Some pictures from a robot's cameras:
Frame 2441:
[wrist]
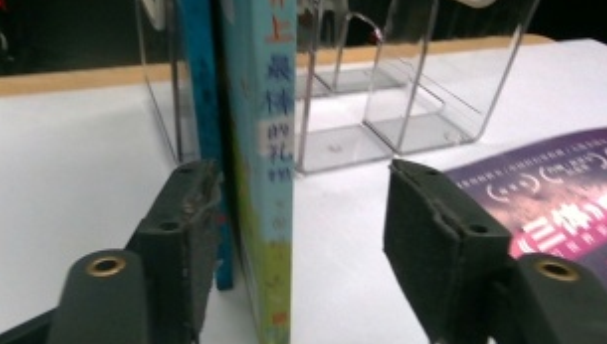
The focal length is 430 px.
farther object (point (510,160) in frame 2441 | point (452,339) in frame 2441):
point (510,160) in frame 2441
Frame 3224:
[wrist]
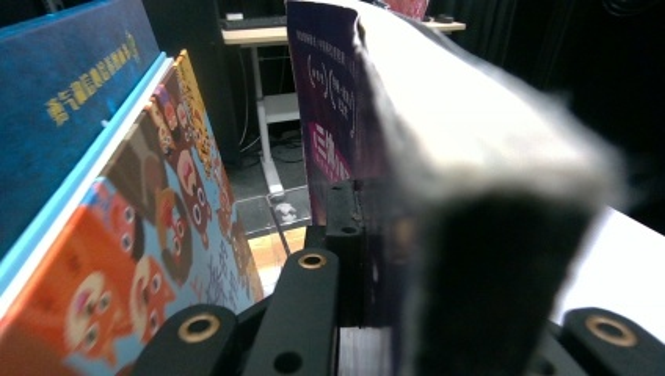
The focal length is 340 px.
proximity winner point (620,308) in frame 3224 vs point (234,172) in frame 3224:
point (620,308) in frame 3224
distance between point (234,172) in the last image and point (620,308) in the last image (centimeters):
172
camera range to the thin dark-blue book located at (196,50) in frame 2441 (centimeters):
19
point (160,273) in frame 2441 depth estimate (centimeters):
7
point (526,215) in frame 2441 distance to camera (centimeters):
29
